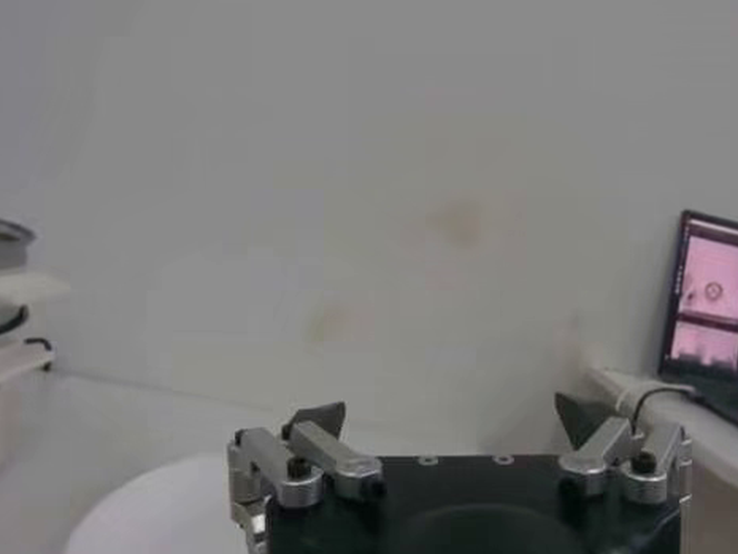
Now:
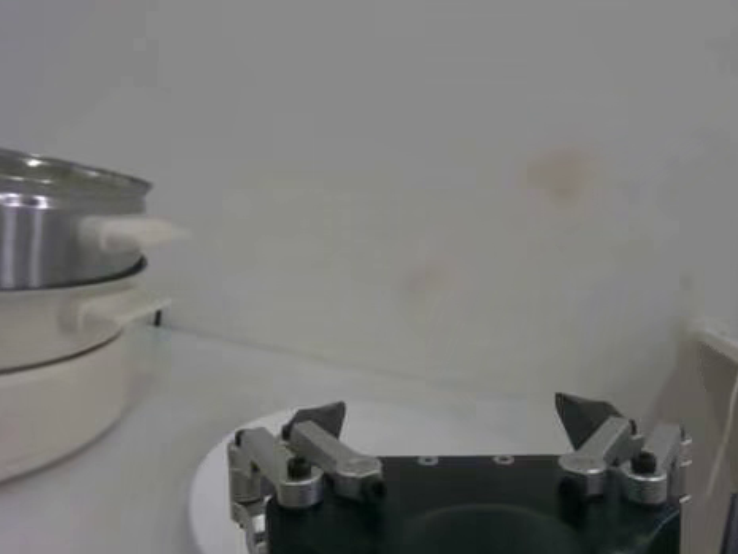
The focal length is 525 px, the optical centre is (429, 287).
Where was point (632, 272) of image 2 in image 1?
[527, 312]
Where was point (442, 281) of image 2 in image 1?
[347, 322]
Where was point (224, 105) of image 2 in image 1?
[124, 146]
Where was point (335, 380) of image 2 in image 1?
[237, 424]
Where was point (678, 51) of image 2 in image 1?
[563, 112]
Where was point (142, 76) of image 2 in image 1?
[34, 113]
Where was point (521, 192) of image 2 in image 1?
[422, 237]
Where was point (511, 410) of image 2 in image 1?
[414, 447]
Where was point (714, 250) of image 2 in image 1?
[600, 291]
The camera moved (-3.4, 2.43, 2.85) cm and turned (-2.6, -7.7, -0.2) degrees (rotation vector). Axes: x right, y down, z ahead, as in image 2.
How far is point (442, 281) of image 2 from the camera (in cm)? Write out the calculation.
Same point in image 1: (347, 322)
Lens distortion: small
Corrected for the turn = (347, 322) rotated by (2.6, 7.7, 0.2) degrees = (418, 298)
Shift in x = 418 - 442 = -24 px
Pixels from centre = 418 - 429 = -11 px
Depth = (focal length * move right - pixels from centre * move ahead) / shift = (525 * (-3.4) - (-11) * 2.85) / (-24) = (-1785 - (-31.35)) / (-24) = -1753.65 / (-24) = 73.1 cm
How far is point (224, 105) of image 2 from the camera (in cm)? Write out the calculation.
Same point in image 1: (124, 146)
Lens distortion: small
Corrected for the turn = (124, 146) rotated by (2.6, 7.7, 0.2) degrees = (209, 129)
Shift in y = 129 - 105 = 24 px
Pixels from centre = 129 - 287 = -158 px
Depth = (focal length * move down - pixels from centre * move ahead) / shift = (525 * 2.43 - (-158) * 2.85) / 24 = (1275.75 - (-450.3)) / 24 = 1726.05 / 24 = 71.9 cm
